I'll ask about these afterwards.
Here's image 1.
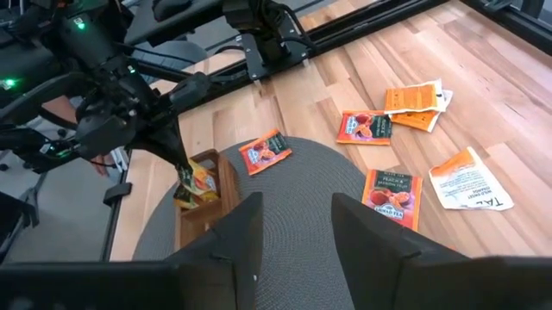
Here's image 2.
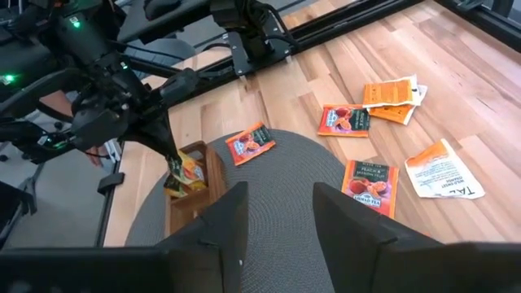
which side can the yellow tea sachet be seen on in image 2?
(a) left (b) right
b
